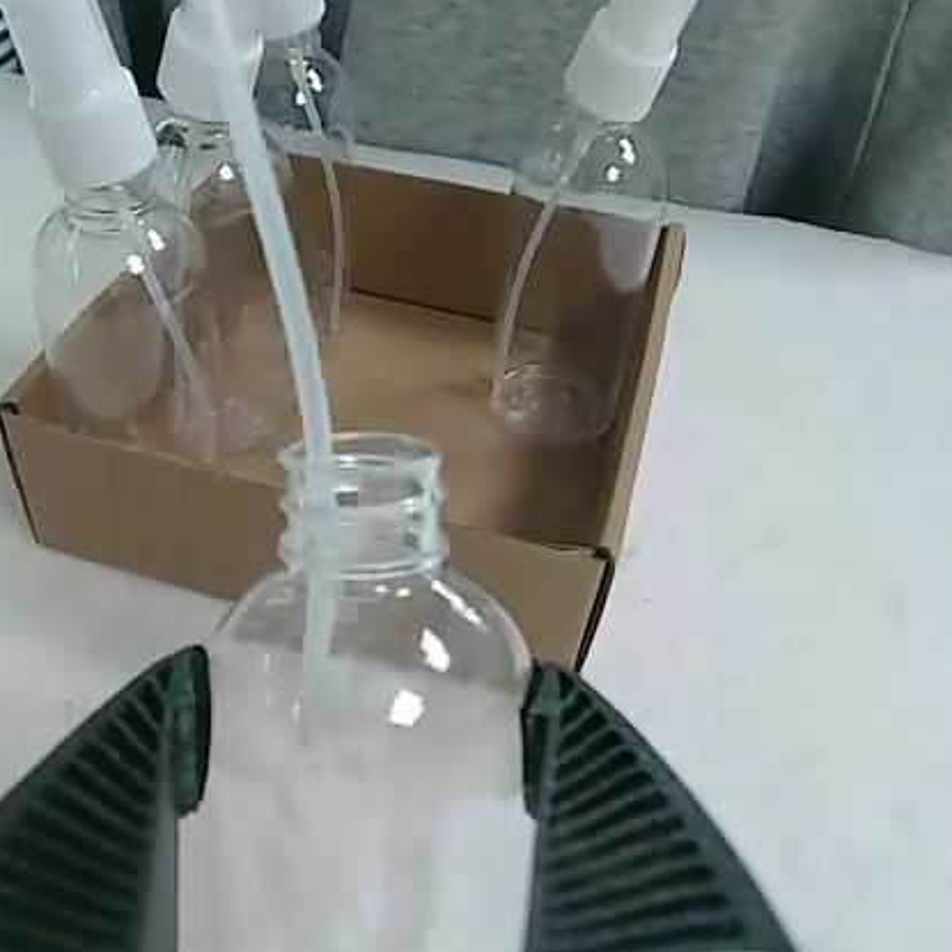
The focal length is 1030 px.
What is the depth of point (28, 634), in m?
0.275
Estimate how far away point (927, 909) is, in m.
0.236
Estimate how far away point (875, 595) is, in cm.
30.1
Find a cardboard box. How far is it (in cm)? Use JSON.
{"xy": [533, 512], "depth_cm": 31.7}
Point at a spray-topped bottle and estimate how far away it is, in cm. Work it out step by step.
Position in the image: (595, 180)
Edges: (516, 187), (660, 214)
Span in the image = √((660 - 516)² + (214 - 187)²) = 147 px
True span ≈ 4.0 cm
Distance = focal length × true span / span in the image = 1030 × 4.0 / 147 = 28.0 cm
